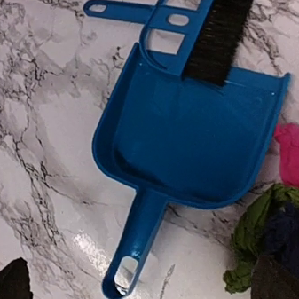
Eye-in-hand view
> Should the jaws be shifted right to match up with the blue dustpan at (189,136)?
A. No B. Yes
B.
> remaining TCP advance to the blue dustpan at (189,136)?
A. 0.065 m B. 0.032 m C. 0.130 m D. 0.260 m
C.
